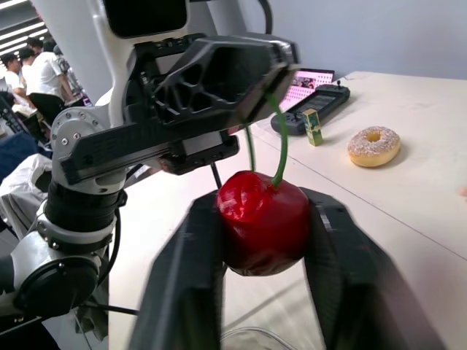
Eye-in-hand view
Planning a pinch grasp: is the donut near (x=375, y=145) narrower than the 0.04 meters finger gap? (yes/no)
Answer:
No
What depth does the camera see the donut near (x=375, y=145) at?
Answer:
0.438 meters
